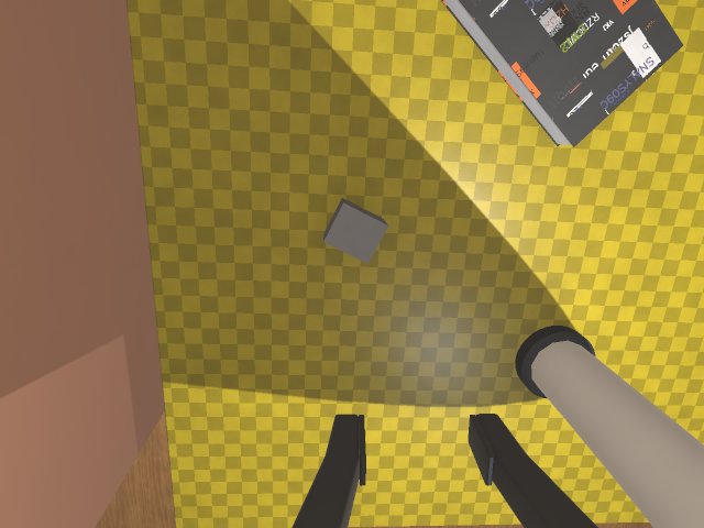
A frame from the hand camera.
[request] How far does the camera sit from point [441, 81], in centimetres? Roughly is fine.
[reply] 40 cm.
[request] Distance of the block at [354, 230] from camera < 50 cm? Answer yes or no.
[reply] Yes.
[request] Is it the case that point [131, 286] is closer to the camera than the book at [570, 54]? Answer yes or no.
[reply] No.
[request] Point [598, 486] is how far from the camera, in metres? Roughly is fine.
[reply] 0.57 m.
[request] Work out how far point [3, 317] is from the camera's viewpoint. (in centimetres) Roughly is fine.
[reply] 38 cm.
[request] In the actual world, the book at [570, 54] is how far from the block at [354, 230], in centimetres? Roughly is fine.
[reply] 25 cm.
